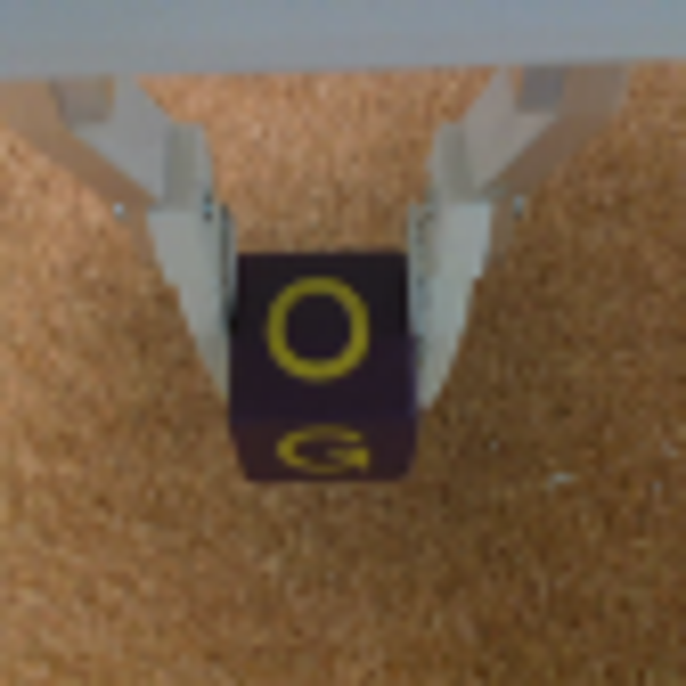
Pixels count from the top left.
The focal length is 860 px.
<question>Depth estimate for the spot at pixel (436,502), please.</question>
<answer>21.8 cm</answer>
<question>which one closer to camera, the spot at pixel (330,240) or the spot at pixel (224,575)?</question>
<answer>the spot at pixel (224,575)</answer>
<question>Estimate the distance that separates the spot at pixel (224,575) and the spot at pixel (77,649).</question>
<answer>3.6 cm</answer>
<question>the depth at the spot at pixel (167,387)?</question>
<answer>22.6 cm</answer>
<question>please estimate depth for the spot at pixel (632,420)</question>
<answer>23.2 cm</answer>
